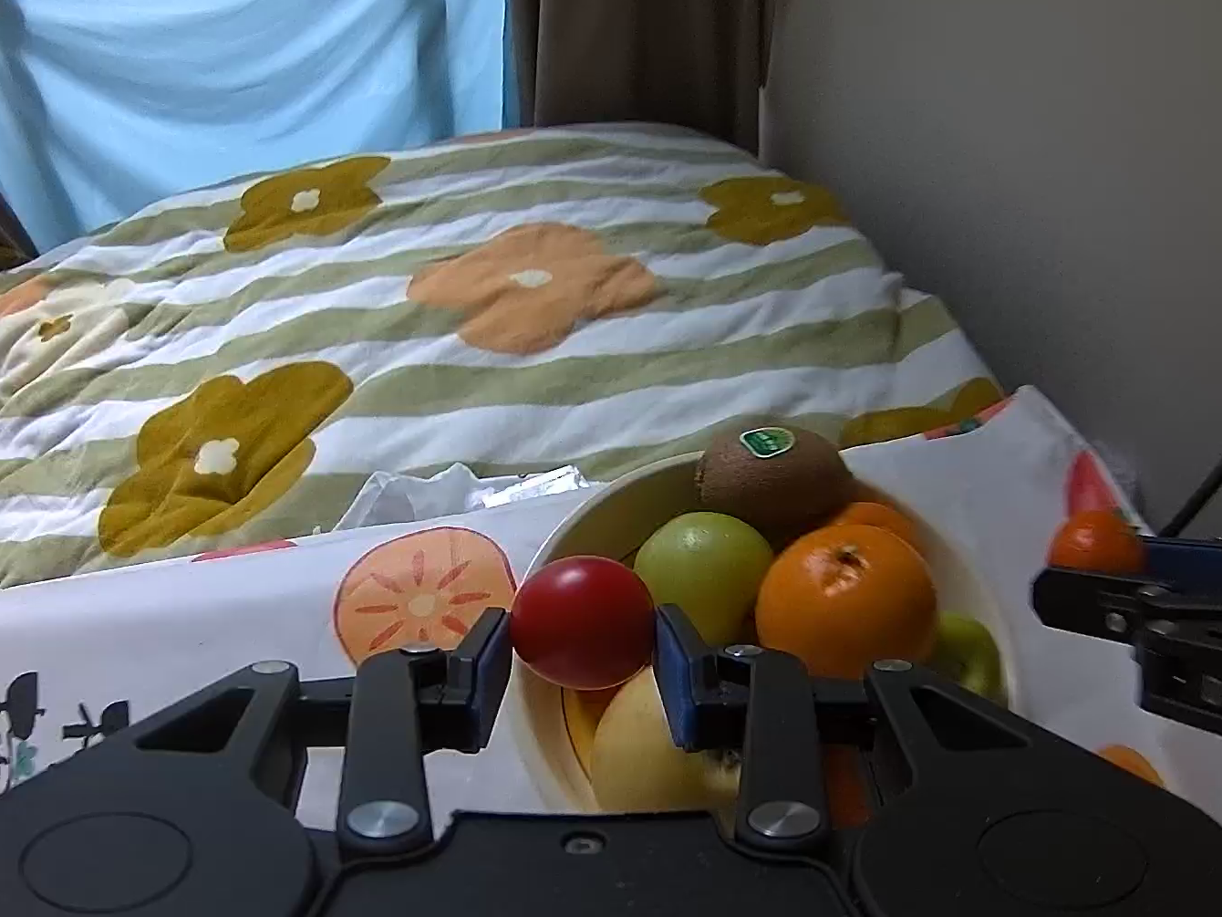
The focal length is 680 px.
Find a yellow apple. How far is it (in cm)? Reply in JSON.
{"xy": [651, 741], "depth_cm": 18.0}
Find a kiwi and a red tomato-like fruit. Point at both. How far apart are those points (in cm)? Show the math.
Kiwi: at (770, 476), depth ≈ 25.4 cm
Red tomato-like fruit: at (583, 618), depth ≈ 13.9 cm
Offset across the image ≈ 7.6 cm
Depth offset = 25.4 − 13.9 = 11.5 cm
Straight-line distance = √(offset across the image² + depth offset²) = √(7.6² + 11.5²) = 13.8 cm
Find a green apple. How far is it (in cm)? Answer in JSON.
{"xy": [703, 567], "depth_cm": 23.8}
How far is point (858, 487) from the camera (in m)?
0.279
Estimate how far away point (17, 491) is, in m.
0.584
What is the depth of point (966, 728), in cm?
8.2
